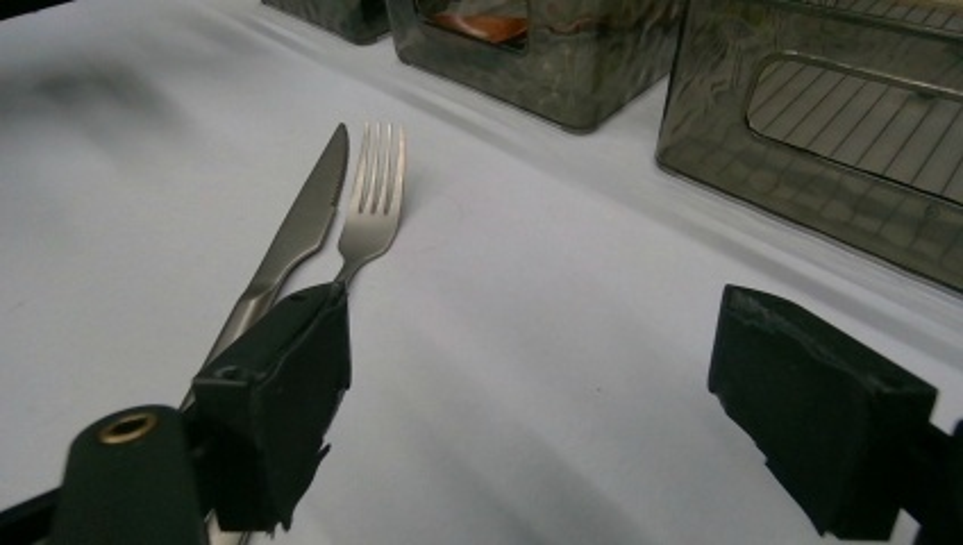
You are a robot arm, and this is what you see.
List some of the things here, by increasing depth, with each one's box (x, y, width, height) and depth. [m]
silver fork: [336, 123, 68, 161], 0.206 m
silver table knife: [207, 125, 143, 236], 0.213 m
transparent gray plastic bin: [388, 0, 296, 132], 0.220 m
transparent gray plastic bin: [656, 0, 307, 291], 0.234 m

